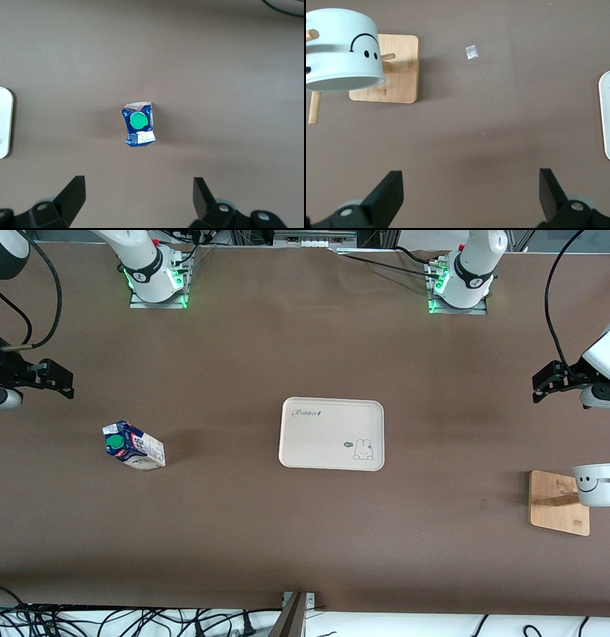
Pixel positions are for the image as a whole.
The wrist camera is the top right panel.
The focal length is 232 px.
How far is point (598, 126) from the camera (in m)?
0.543
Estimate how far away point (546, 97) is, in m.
0.544
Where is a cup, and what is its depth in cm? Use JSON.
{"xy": [339, 49], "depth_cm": 26.5}
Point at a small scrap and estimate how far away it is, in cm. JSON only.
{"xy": [471, 52], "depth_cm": 54.5}
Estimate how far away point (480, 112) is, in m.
0.548
